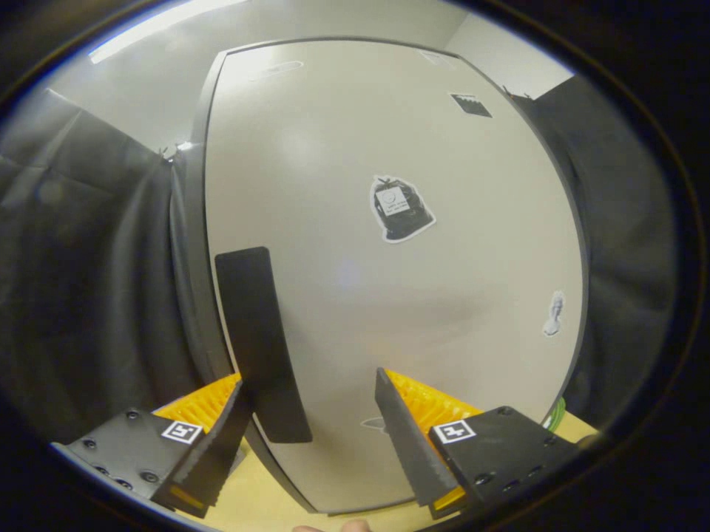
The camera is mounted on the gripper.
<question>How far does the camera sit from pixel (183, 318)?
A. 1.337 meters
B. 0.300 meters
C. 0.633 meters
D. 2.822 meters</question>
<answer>C</answer>
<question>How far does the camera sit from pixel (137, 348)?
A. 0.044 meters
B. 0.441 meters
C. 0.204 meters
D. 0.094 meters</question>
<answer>B</answer>
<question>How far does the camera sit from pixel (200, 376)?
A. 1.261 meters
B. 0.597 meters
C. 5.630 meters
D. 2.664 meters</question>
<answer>B</answer>
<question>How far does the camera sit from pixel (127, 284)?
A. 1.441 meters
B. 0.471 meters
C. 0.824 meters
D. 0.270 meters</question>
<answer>B</answer>
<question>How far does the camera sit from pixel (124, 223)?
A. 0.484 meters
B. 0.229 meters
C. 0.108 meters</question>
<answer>A</answer>
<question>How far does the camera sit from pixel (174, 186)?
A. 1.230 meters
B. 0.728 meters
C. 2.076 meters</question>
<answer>B</answer>
